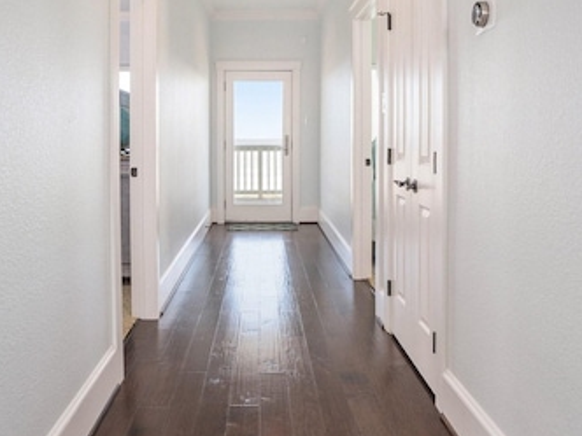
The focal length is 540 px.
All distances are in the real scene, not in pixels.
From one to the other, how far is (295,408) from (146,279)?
1.40 meters

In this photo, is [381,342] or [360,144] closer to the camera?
[381,342]

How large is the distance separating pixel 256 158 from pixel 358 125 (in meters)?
2.97

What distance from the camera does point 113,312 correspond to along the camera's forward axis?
2.44 metres

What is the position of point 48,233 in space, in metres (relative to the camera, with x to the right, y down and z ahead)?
(-0.78, 0.05, 1.72)

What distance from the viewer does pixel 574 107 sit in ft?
4.40

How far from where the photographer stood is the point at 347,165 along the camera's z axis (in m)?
4.69

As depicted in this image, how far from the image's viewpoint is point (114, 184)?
241 centimetres

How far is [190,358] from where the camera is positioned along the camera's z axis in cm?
282

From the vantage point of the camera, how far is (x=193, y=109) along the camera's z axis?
17.4ft

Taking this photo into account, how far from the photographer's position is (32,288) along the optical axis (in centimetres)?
161

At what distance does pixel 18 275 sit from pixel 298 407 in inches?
51.9

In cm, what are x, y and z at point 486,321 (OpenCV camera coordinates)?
(65, 34, 193)

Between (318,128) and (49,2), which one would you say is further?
(318,128)

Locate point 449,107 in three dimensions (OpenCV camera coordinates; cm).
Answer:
(62, -44, 216)

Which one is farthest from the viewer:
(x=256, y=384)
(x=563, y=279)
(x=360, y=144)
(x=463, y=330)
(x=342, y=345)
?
(x=360, y=144)

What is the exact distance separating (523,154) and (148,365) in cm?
199

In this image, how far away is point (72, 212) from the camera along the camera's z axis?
1.95m

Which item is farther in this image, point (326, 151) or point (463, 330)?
point (326, 151)

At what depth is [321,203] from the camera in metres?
6.68

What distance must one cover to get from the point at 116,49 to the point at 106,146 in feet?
1.51

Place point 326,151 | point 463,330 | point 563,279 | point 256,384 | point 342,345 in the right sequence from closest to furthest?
point 563,279, point 463,330, point 256,384, point 342,345, point 326,151

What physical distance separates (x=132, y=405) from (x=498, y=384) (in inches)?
56.7
